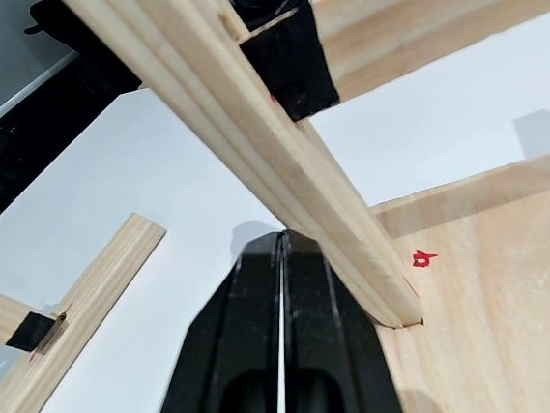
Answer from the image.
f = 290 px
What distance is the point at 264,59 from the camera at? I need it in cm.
7.7 cm.
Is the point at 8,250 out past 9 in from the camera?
Yep.
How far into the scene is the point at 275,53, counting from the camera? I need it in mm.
The point at 275,53 sits about 77 mm away.
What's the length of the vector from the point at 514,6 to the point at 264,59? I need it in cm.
Just about 6.6 cm.
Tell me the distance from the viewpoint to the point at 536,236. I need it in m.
Its depth is about 0.126 m.
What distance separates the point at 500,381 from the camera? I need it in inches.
It's 3.9 in away.
